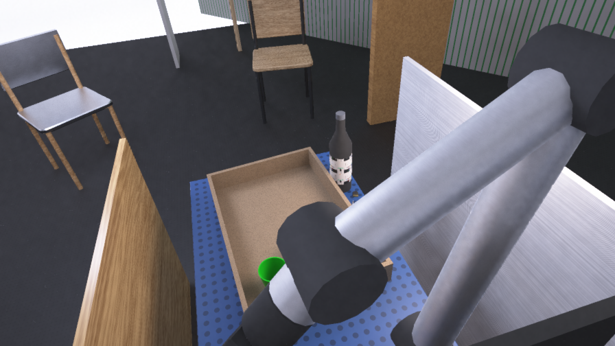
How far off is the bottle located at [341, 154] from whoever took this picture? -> 119.3 cm.
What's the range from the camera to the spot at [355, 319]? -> 92.2 cm.
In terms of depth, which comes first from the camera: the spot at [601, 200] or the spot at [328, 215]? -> The spot at [328, 215].
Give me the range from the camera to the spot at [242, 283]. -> 102.2 cm.
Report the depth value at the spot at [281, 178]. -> 137.7 cm.
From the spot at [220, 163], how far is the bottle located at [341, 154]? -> 149.8 cm.
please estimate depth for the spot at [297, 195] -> 129.6 cm.
